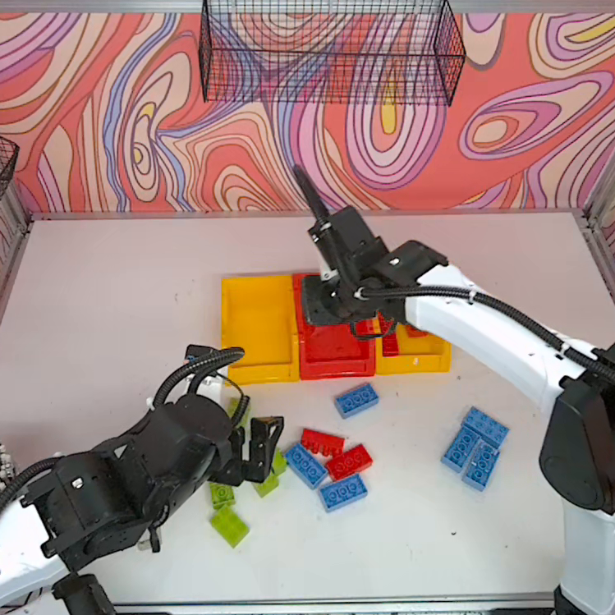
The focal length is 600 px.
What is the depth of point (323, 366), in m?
0.963
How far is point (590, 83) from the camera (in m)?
1.076
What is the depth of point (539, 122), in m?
1.138
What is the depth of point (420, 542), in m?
0.832
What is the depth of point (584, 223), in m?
1.269
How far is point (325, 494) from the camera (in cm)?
85.0
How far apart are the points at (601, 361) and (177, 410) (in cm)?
37.1
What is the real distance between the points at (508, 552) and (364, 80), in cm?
78.1
